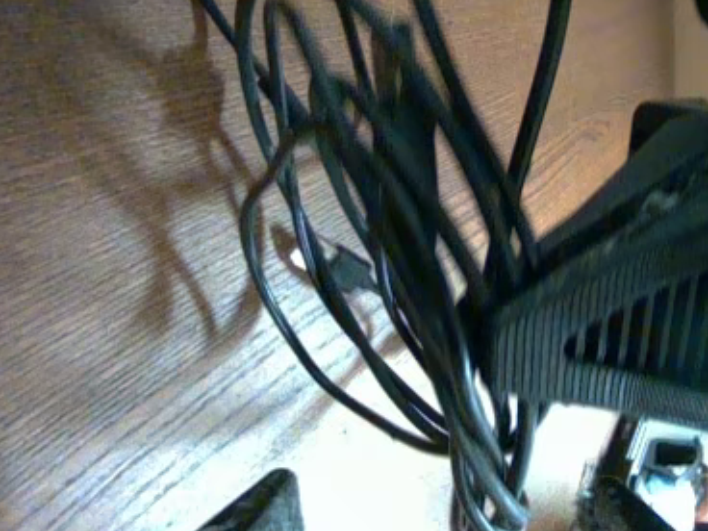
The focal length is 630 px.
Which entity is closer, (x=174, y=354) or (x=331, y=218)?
(x=174, y=354)

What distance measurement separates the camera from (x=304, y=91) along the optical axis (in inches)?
8.91

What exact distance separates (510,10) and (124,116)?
0.27 meters

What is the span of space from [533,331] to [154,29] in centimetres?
13.3

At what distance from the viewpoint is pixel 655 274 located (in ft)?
0.36

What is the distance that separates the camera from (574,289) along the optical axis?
10.9cm

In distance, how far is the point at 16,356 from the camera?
15.5 cm

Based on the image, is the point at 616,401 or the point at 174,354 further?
the point at 174,354

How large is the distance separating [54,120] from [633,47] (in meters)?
0.61

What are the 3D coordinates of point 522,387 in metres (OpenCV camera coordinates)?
(0.032, 0.023, 0.115)

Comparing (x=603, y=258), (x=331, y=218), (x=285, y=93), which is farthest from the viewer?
(x=331, y=218)

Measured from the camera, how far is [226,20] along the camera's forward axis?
0.644ft

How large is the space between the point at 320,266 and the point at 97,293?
77 mm

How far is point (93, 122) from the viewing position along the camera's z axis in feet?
0.55

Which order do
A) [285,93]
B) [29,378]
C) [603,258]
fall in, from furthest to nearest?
[285,93] → [29,378] → [603,258]

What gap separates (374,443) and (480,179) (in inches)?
7.09

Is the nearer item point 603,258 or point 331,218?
point 603,258

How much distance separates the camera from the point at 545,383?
0.12 m

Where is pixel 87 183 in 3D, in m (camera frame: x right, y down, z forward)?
(-0.065, -0.020, 0.167)

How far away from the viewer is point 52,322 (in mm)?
162

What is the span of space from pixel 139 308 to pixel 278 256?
0.05 meters

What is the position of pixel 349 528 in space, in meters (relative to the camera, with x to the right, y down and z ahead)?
(-0.002, 0.108, 0.258)

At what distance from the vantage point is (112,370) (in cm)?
17.4
